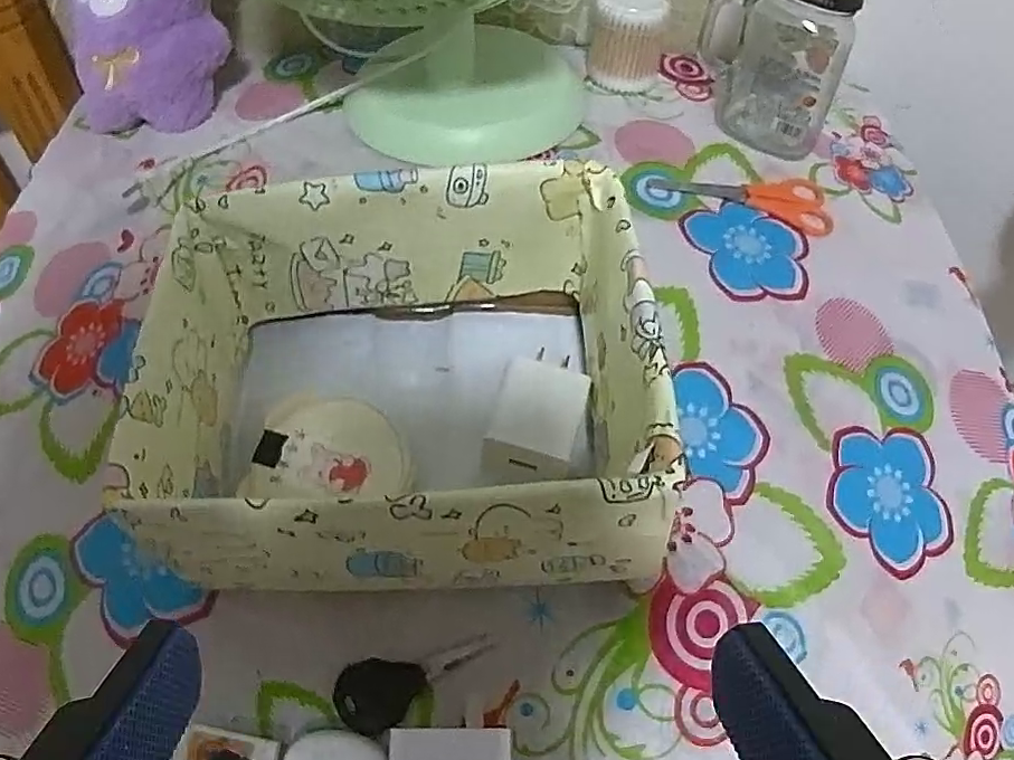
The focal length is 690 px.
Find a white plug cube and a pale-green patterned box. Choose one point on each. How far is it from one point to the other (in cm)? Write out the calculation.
White plug cube: pixel (533, 421), depth ≈ 29.9 cm
Pale-green patterned box: pixel (394, 544), depth ≈ 23.3 cm
Difference across the image ≈ 7.0 cm
Depth difference = 29.9 - 23.3 = 6.6 cm
Total distance = √(difference across the image² + depth difference²) = √(7.0² + 6.6²) = 9.6 cm
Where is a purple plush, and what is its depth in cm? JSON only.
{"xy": [142, 2], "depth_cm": 38.1}
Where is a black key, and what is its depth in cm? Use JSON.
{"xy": [382, 690], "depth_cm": 27.6}
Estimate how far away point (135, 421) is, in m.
0.235
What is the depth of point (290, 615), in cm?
29.6
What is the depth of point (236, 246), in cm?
30.8
